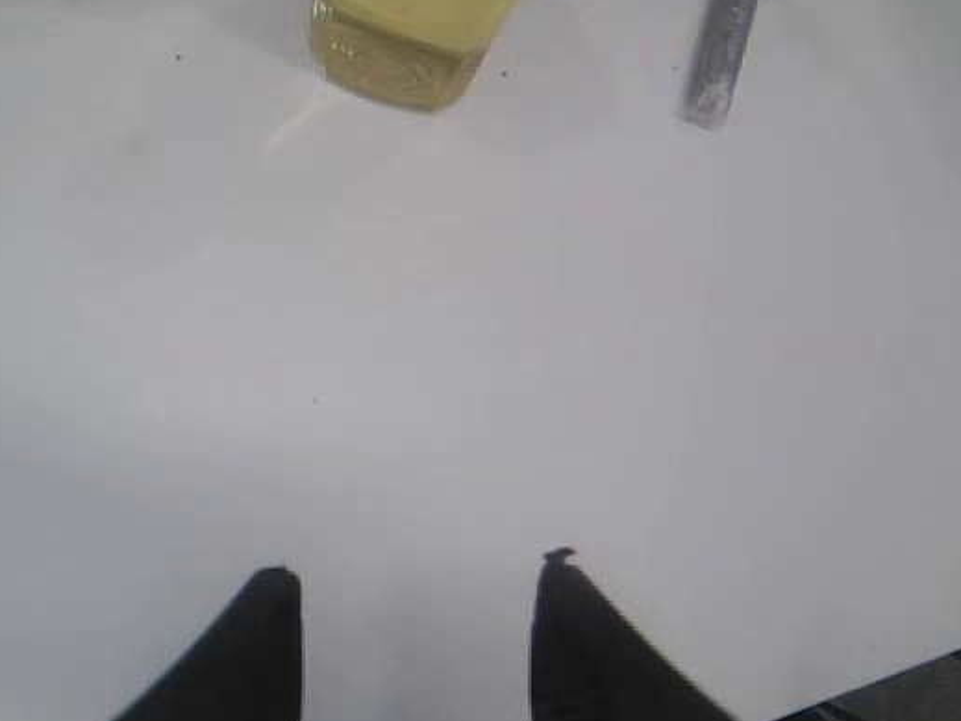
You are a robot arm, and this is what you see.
- how much distance between gripper fingers and the bottle
Roughly is fine.
- 22 centimetres
